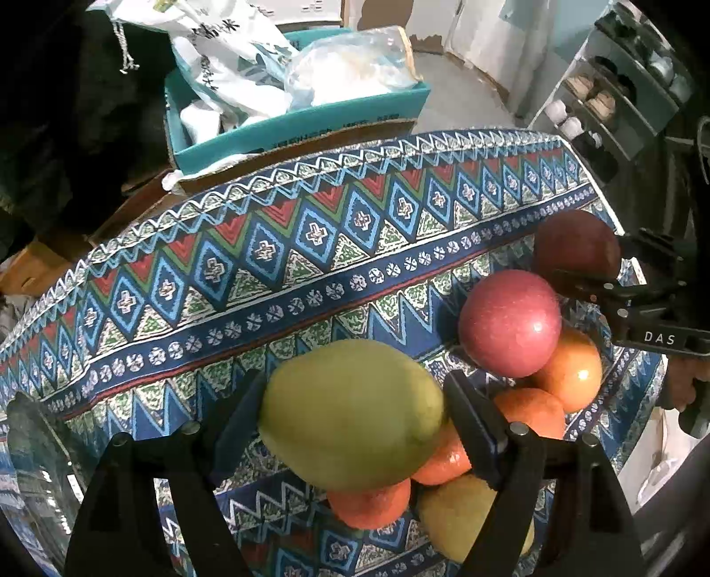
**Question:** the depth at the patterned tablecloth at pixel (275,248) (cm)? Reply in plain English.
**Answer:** Along the camera's viewing axis, the patterned tablecloth at pixel (275,248) is 17.3 cm out.

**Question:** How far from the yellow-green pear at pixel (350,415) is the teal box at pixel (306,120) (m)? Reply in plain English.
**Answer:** In the real scene, the teal box at pixel (306,120) and the yellow-green pear at pixel (350,415) are separated by 0.300 m, point to point.

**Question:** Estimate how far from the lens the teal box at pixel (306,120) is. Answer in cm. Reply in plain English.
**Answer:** In this image, the depth of the teal box at pixel (306,120) is roughly 25.6 cm.

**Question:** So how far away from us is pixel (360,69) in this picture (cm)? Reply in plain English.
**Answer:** Pixel (360,69) sits 27.5 cm from the camera.

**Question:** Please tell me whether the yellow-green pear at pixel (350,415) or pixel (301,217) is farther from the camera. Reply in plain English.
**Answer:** Between the yellow-green pear at pixel (350,415) and pixel (301,217), the greater distance from the camera belongs to pixel (301,217).

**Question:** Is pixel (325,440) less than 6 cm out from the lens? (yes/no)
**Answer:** no

